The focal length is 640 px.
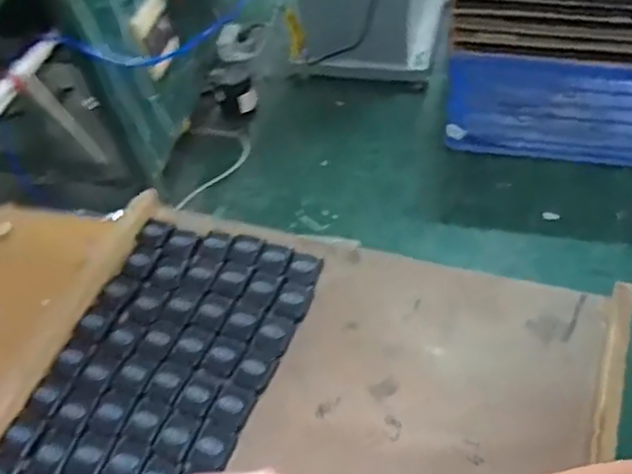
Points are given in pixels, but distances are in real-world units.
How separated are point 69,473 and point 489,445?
0.41 meters

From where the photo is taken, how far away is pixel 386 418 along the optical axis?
2.035 ft

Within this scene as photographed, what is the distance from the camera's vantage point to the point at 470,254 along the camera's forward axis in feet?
5.10

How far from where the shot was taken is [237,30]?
200.3cm

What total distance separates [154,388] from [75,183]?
112.4 centimetres

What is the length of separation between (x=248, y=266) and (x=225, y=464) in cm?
23.6

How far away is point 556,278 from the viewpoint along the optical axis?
4.537ft

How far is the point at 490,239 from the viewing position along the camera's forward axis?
61.88 inches

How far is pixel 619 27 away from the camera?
1.47 m

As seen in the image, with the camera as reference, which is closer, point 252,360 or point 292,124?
point 252,360

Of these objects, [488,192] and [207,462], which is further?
[488,192]

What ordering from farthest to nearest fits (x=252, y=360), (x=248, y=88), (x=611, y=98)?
(x=248, y=88)
(x=611, y=98)
(x=252, y=360)

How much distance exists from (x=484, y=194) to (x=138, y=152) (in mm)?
885

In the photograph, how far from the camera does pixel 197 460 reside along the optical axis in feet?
2.01

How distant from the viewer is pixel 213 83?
1.93m

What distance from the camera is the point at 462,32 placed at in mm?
1581

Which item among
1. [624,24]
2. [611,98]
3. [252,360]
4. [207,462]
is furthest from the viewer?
[611,98]

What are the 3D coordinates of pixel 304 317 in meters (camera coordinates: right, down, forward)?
(-0.009, 0.090, 0.699)

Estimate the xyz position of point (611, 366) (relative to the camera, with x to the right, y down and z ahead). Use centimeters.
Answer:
(28.7, 12.5, 58.3)

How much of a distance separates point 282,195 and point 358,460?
1258 mm

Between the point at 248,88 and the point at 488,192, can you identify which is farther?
the point at 248,88

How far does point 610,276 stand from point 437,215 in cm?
54.9

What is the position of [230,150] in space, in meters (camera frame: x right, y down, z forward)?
(-0.234, -0.240, 1.908)
